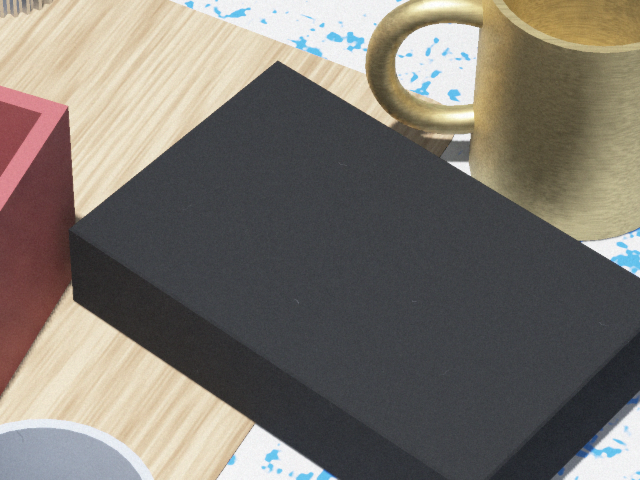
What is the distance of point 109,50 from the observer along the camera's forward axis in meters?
1.028

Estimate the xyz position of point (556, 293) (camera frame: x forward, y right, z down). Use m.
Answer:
(0.907, 0.073, 0.017)

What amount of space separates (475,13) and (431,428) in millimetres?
146

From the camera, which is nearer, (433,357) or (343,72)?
(433,357)

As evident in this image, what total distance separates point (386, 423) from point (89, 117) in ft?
0.634

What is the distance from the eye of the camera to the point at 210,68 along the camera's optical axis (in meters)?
1.023

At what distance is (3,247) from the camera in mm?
884

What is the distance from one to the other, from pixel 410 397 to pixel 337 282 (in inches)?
2.00

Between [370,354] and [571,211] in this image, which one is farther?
[571,211]

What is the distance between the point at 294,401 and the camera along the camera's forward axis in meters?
0.891

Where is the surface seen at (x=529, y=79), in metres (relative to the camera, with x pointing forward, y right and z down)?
(0.925, 0.066, -0.051)

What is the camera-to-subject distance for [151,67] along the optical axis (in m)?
1.022

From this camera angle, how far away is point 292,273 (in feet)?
2.987

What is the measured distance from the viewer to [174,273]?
91.0 centimetres

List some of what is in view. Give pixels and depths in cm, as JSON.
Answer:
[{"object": "mug", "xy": [537, 103], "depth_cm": 93.0}]

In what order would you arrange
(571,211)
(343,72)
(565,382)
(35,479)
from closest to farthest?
(35,479), (565,382), (571,211), (343,72)

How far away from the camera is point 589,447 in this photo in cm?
91.2

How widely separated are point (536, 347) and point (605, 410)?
3.5cm
